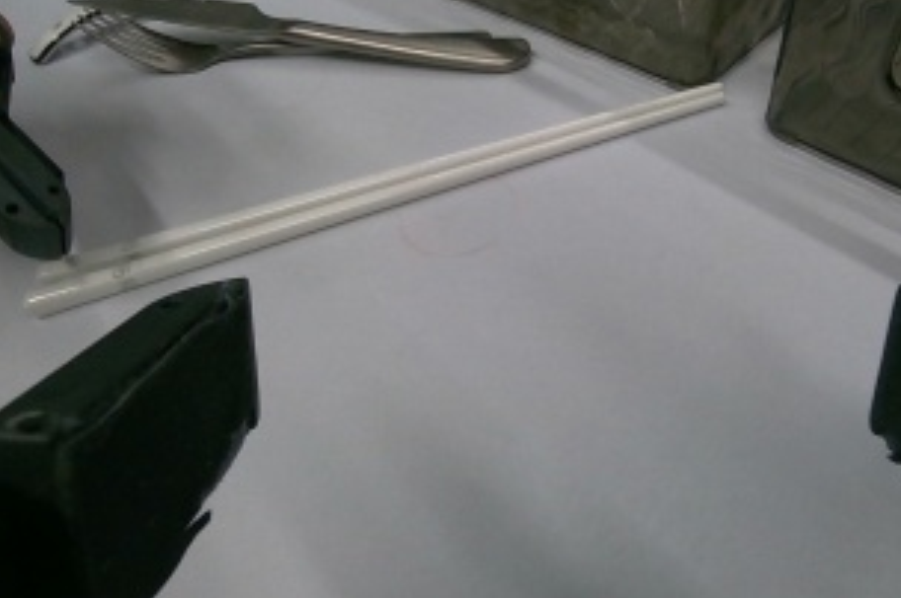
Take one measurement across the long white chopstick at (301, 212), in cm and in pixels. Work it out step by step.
Real span ≈ 25.2 cm
Opposite edges: (28, 295), (720, 87)
Span in pixels = √((720 - 28)² + (295 - 87)²) = 723 px
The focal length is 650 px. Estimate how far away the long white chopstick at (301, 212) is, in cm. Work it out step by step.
Depth = focal length × real span / span in pixels = 650 × 25.2 / 723 = 22.7 cm
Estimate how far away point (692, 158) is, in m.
0.215
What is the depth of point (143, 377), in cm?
6.1
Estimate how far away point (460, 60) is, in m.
0.264
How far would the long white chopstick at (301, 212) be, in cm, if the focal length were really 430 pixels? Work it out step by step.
Depth = focal length × real span / span in pixels = 430 × 25.2 / 723 = 15.0 cm
